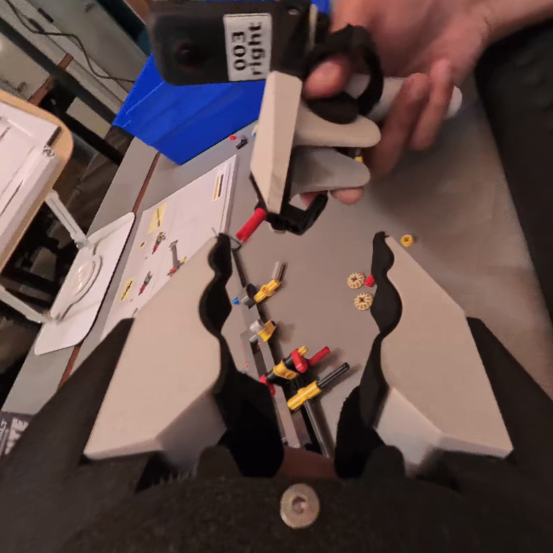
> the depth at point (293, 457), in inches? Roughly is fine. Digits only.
7
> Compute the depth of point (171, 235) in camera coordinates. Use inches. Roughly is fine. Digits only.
17
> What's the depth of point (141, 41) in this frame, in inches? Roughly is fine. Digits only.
195
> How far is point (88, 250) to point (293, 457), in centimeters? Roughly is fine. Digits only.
56
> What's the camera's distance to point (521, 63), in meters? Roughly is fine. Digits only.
0.20
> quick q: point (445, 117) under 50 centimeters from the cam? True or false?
true
